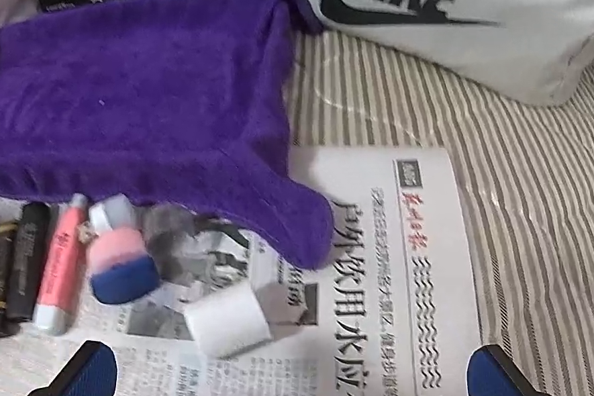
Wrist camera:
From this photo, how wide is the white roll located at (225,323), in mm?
Around 32mm, I'd say.
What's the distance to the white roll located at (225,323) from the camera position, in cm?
I'd estimate 16.7cm.
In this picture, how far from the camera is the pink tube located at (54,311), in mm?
Roughly 188mm.
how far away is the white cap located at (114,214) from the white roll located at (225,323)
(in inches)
Straight line: 3.6in.
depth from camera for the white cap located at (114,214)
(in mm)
208mm, roughly.
